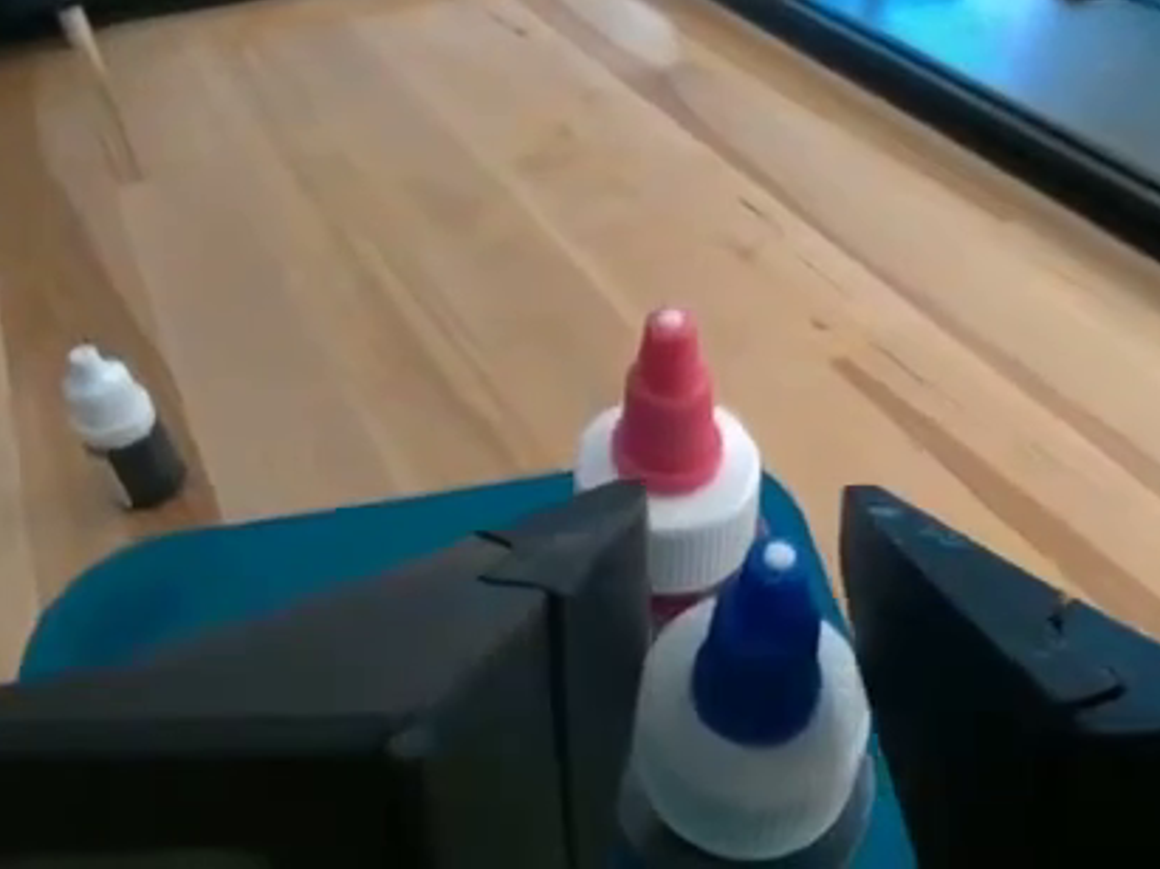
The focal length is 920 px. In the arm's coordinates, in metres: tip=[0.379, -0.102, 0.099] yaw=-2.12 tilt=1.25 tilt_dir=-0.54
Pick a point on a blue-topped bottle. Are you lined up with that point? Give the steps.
Blue-topped bottle: at (757, 675)
Where the gripper would land if it went straight down: (759, 517)
Error right in the image ≈ -0.002 m
Error up in the image ≈ -0.024 m
Image right, in the arm's axes = (cos(yaw), sin(yaw)) = (cos(-2.12), sin(-2.12)) = (-0.522, -0.853)
Image up, in the arm's axes = (-sin(yaw), cos(yaw)) = (0.853, -0.522)
Move = error right × image right + error up × image up = -0.002 × (-0.522, -0.853) + (-0.024) × (0.853, -0.522) = (-0.019, 0.014) m
Goal = tip + move = (0.379, -0.102) + (-0.019, 0.014) = (0.360, -0.088) m
Length of the move = √((-0.019)² + 0.014²) = 0.024 m
Lined up (within 0.02 m)? 0.024 ≥ 0.02, so no
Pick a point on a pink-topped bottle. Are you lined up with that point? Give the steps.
Pink-topped bottle: at (667, 430)
Where the gripper would land if it went straight down: (759, 517)
Error right in the image ≈ -0.011 m
Error up in the image ≈ 0.006 m
Image right, in the arm's axes = (cos(yaw), sin(yaw)) = (cos(-2.12), sin(-2.12)) = (-0.522, -0.853)
Image up, in the arm's axes = (-sin(yaw), cos(yaw)) = (0.853, -0.522)
Move = error right × image right + error up × image up = -0.011 × (-0.522, -0.853) + 0.006 × (0.853, -0.522) = (0.011, 0.006) m
Goal = tip + move = (0.379, -0.102) + (0.011, 0.006) = (0.390, -0.096) m
Length of the move = √(0.011² + 0.006²) = 0.013 m
Lined up (within 0.02 m)? 0.013 < 0.02, so yes
